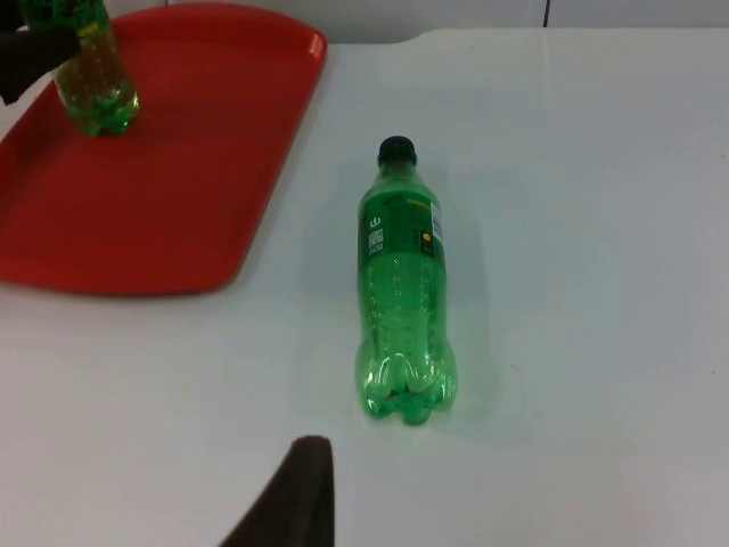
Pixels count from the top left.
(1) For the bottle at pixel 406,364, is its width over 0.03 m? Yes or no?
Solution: Yes.
